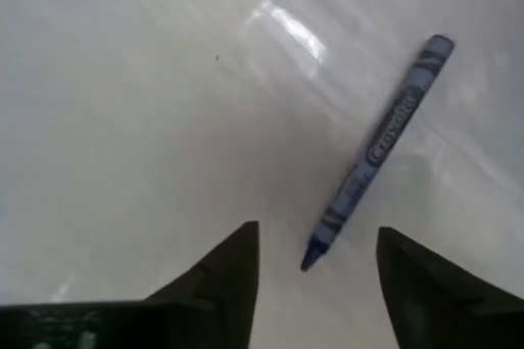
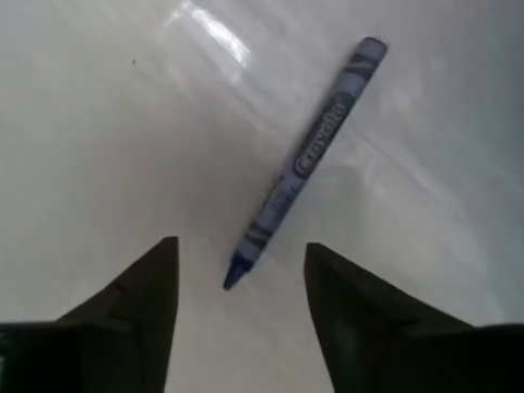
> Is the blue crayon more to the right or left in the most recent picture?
right
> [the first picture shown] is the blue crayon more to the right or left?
right
